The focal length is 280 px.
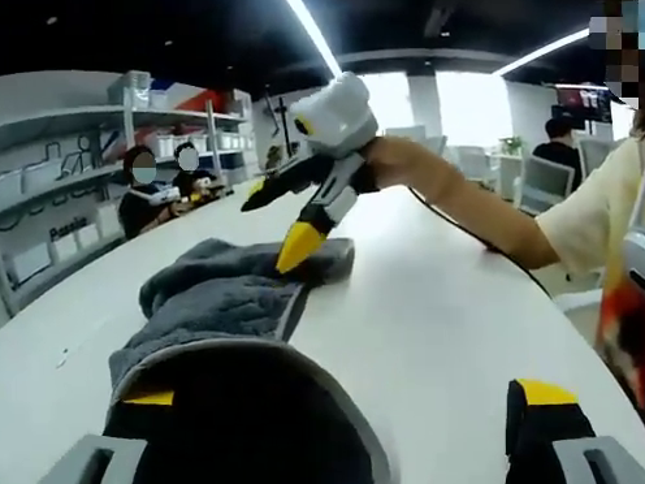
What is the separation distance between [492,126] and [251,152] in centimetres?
517.5

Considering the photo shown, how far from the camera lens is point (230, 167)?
15.174 ft

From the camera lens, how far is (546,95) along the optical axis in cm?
425.3

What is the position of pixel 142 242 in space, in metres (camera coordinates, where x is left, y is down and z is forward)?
(0.662, -0.011, 0.856)

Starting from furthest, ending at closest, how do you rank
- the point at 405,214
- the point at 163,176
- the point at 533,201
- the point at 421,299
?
the point at 163,176 → the point at 533,201 → the point at 405,214 → the point at 421,299

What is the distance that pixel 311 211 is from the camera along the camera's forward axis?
0.813 ft

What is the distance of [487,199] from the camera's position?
30.8 cm

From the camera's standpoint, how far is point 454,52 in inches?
156.90

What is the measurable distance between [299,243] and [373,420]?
154mm

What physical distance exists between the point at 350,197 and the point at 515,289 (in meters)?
0.20

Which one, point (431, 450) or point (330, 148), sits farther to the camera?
point (330, 148)

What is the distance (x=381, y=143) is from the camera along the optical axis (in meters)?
0.28

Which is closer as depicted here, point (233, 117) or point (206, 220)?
point (206, 220)

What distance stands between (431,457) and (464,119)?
6576 millimetres

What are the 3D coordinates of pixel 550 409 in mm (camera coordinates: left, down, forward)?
(-76, 55, 55)

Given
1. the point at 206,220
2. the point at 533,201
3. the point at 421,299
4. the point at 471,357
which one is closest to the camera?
the point at 471,357

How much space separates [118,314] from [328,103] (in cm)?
40.9

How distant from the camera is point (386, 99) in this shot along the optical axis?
5.51 meters

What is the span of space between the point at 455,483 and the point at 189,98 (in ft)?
16.09

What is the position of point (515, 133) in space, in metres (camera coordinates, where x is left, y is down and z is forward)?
(-4.339, -2.630, 4.844)

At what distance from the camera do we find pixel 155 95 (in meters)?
2.32

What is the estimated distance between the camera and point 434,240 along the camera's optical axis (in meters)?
0.42

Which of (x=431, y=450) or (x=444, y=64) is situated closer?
(x=431, y=450)
